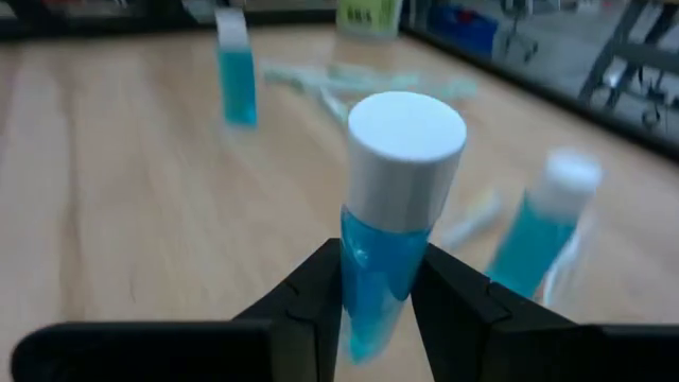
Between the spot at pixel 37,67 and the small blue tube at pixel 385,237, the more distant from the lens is the spot at pixel 37,67.
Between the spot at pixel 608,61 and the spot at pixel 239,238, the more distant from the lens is the spot at pixel 608,61.
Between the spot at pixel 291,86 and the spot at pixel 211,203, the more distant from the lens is the spot at pixel 291,86.
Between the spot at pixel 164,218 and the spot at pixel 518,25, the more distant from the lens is the spot at pixel 518,25.
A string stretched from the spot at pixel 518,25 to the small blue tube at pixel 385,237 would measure 435.1 cm.
